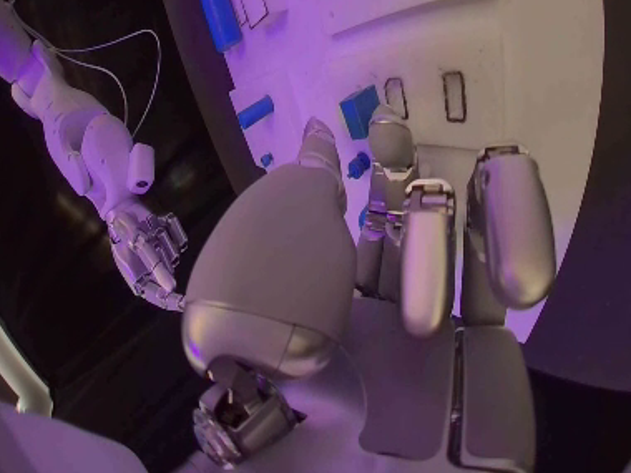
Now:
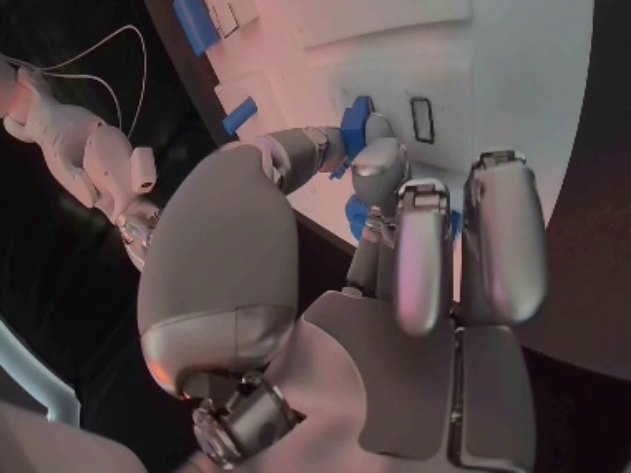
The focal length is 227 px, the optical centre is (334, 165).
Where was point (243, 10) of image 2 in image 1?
[273, 0]
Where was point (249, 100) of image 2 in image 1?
[266, 98]
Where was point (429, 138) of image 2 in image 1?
[460, 117]
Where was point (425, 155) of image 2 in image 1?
[455, 137]
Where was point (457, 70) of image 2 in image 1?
[488, 39]
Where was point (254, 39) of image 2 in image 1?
[280, 33]
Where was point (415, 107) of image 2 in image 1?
[448, 82]
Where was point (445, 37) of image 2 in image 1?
[476, 11]
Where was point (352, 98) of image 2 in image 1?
[381, 83]
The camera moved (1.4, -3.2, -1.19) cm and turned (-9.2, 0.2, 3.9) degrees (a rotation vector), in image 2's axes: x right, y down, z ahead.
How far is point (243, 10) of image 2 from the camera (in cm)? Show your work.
Match in image 1: (273, 0)
Lens distortion: too large to triangulate
Estimated depth ≈ 15.6 cm
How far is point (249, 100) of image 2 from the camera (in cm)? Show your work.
Match in image 1: (266, 98)
Lens distortion: too large to triangulate
Estimated depth ≈ 23.2 cm
